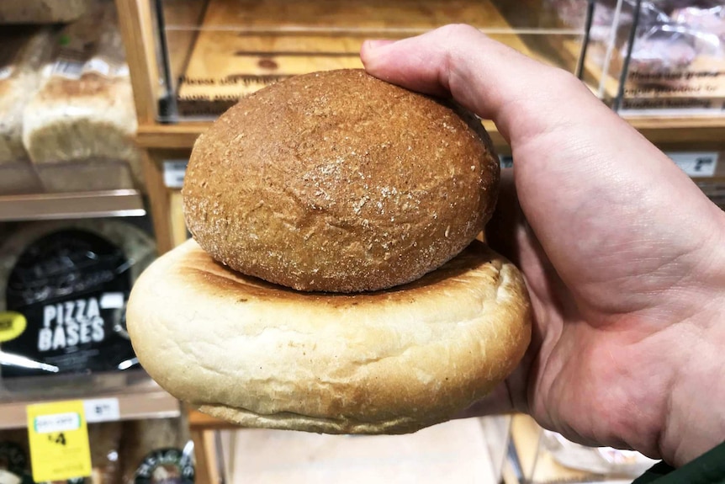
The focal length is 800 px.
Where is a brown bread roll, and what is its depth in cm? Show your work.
Location: (340, 183)
Edges: (183, 191), (496, 176)
Span in the image = √((496 - 183)² + (191 - 176)²) = 313 px
True span ≈ 8.8 cm
Depth = focal length · true span / span in the image = 800 · 8.8 / 313 = 22.5 cm
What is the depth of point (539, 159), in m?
0.239
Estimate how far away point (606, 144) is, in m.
0.230
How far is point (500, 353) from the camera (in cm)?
22.9
